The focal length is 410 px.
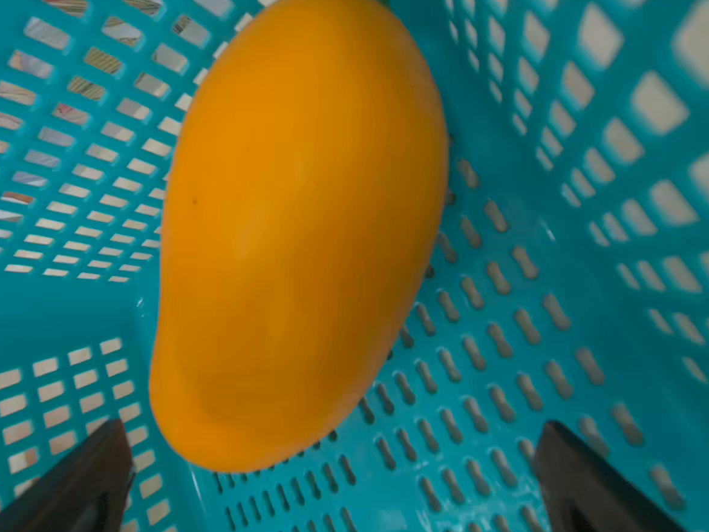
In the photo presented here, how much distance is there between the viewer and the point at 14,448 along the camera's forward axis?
166 mm

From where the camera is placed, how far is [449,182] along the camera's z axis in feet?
0.421

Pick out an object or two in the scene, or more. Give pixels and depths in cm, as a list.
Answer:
- mango [299,223]: 8.5 cm
- teal basket [22,310]: 17.5 cm

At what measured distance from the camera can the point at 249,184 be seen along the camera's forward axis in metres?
0.085

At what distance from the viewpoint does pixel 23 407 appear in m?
0.172

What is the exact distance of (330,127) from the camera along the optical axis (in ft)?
0.266

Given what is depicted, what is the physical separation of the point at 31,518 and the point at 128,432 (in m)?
0.145

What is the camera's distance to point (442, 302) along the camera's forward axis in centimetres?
13.5

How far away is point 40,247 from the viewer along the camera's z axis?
16.2cm

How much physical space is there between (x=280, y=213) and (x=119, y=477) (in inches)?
2.55

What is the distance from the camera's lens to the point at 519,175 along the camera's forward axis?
118mm

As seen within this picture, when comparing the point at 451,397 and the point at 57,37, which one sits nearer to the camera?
the point at 57,37

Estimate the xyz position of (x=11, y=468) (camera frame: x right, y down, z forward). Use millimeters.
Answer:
(-135, 73, 163)

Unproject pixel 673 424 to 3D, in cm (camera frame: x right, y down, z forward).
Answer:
(7.8, 3.5, 10.7)

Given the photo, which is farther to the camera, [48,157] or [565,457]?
[48,157]

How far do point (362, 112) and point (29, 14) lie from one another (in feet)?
0.285

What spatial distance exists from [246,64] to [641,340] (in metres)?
0.115

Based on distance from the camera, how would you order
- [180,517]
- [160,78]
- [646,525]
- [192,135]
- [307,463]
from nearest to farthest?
[646,525] < [192,135] < [160,78] < [307,463] < [180,517]
